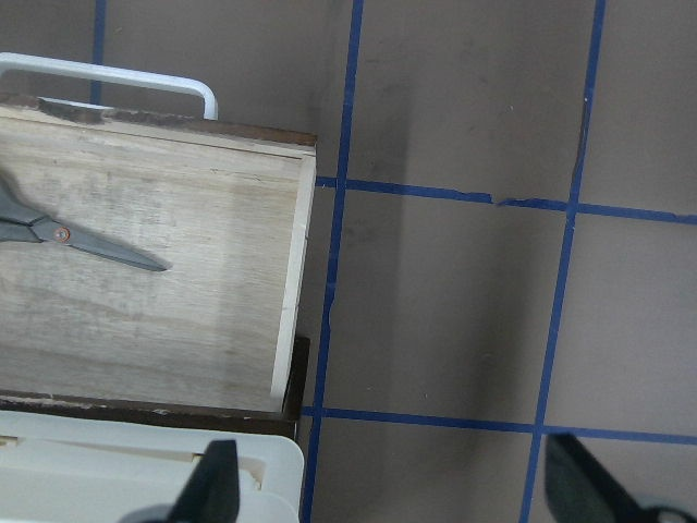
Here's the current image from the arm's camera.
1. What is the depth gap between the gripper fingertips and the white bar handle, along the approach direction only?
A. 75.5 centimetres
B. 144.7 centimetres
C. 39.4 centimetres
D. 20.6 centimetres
D.
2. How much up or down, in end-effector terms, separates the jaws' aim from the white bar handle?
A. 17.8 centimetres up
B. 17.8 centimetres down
A.
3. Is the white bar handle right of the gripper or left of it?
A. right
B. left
B.
